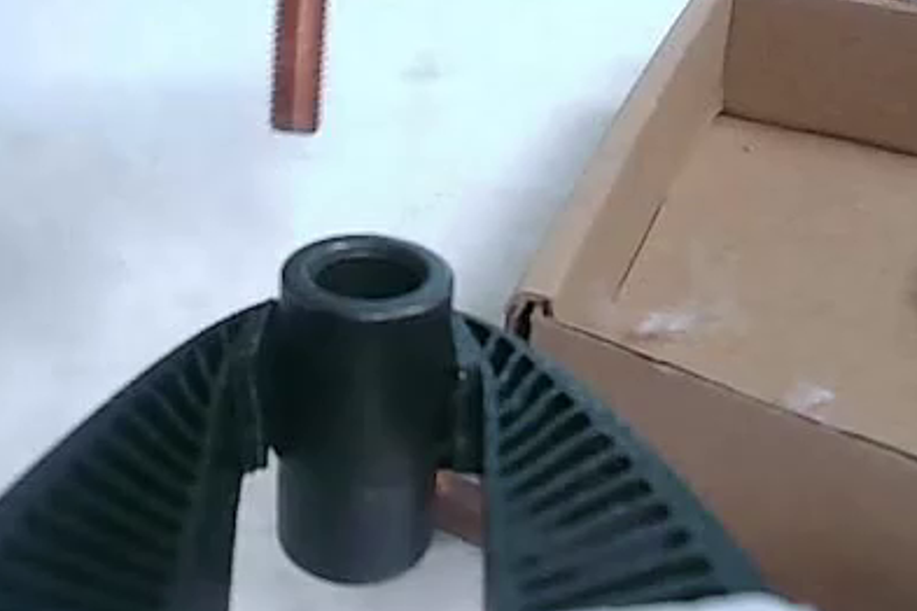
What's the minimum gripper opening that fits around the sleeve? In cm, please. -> around 2.2 cm
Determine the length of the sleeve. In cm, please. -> around 4.0 cm
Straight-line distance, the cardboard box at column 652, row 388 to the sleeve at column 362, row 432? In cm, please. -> around 5.0 cm
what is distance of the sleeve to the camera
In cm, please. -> around 11.5 cm
